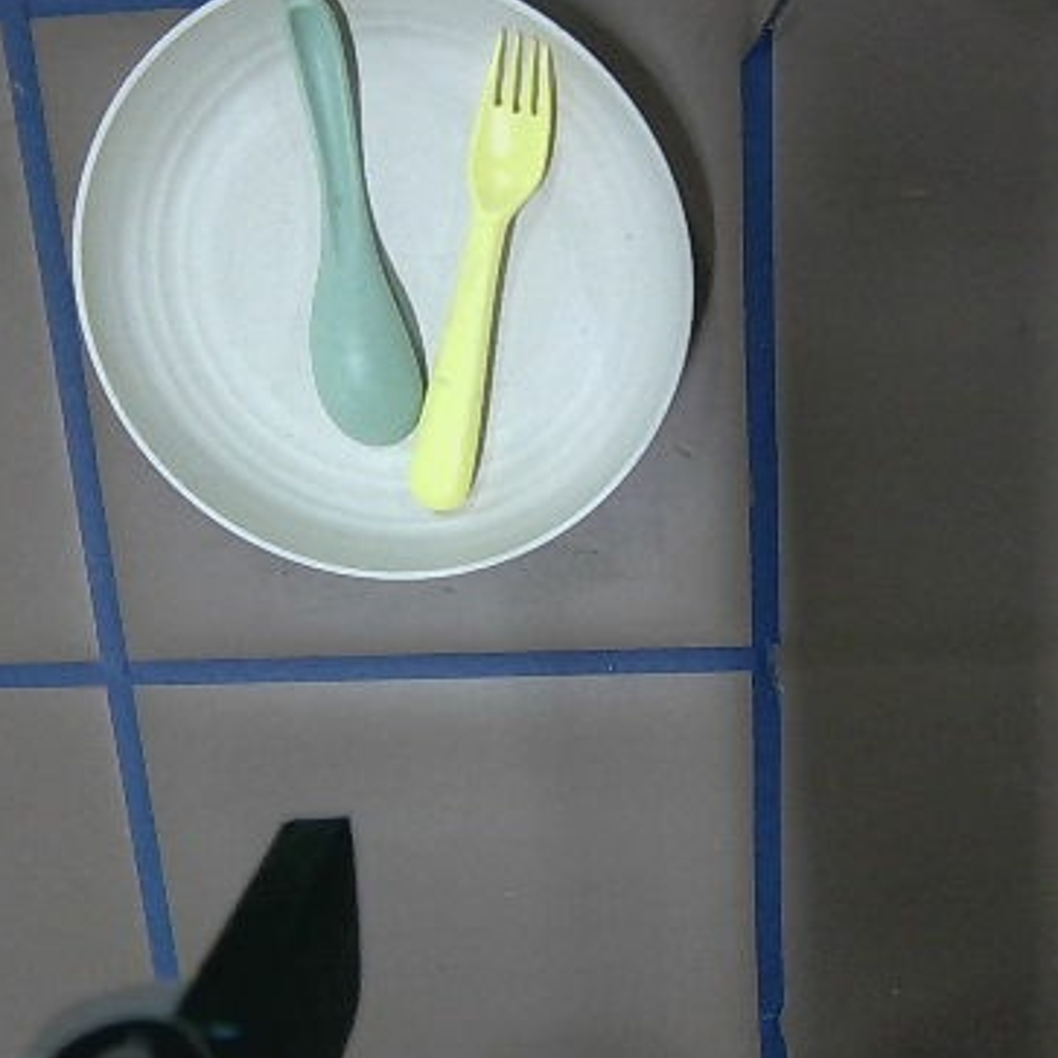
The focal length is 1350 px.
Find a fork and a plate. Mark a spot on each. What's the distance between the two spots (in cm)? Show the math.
Fork: pixel (473, 316), depth: about 44.9 cm
Plate: pixel (187, 298), depth: about 46.0 cm
Difference in the image plane: about 9.8 cm
Depth difference = 46.0 - 44.9 = 1.1 cm
Total distance = sqrt(difference in the image plane^2 + depth difference^2) = sqrt(9.8^2 + 1.1^2) = 9.9 cm
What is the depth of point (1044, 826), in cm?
49.8
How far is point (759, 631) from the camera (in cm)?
48.4
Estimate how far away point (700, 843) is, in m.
0.51
